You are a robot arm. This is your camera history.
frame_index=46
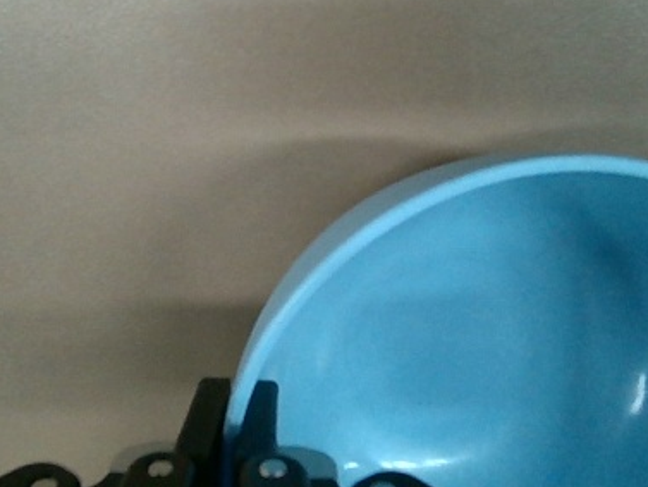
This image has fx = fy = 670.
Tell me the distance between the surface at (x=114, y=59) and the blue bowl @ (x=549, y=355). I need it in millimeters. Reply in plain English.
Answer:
Best guess: 141 mm.
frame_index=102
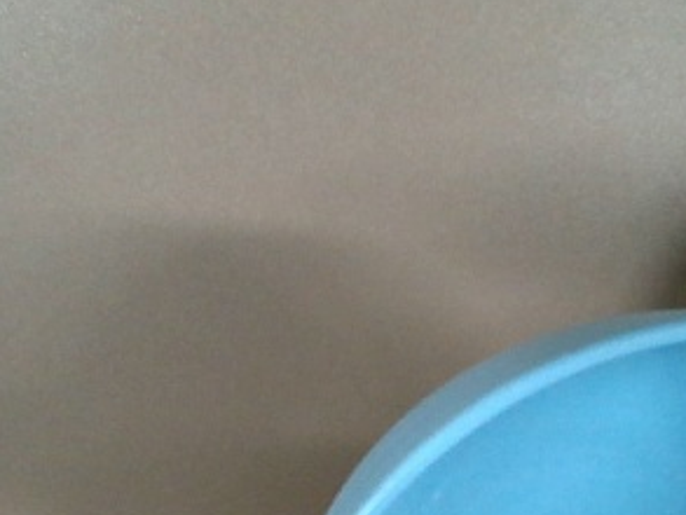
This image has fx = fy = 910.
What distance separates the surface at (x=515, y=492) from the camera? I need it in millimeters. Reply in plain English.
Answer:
That's 170 mm.
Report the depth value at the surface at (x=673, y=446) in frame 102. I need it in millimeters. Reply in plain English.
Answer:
Depth: 167 mm.
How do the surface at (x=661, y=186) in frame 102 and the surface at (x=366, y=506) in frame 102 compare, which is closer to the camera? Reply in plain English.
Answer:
It's the surface at (x=366, y=506) in frame 102.
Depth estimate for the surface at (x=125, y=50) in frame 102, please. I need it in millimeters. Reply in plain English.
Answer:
I'd estimate 263 mm.
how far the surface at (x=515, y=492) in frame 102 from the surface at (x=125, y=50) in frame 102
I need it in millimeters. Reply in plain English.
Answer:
It's about 168 mm.
